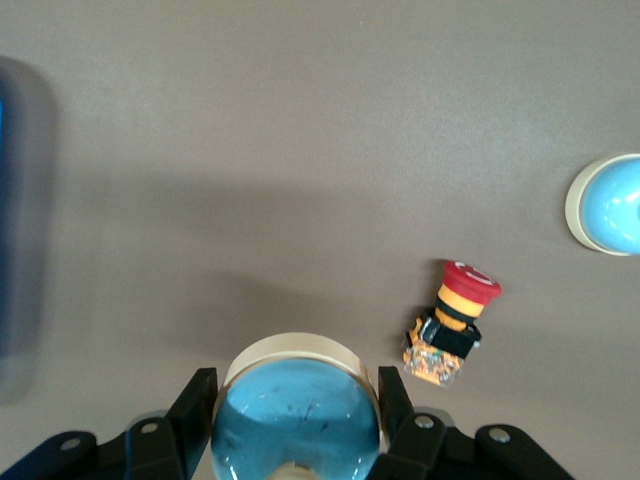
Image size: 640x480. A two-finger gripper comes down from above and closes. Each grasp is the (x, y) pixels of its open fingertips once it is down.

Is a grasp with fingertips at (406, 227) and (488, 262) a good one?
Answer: No

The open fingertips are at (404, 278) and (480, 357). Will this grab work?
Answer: Yes

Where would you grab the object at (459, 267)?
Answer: [[405, 301], [483, 337]]

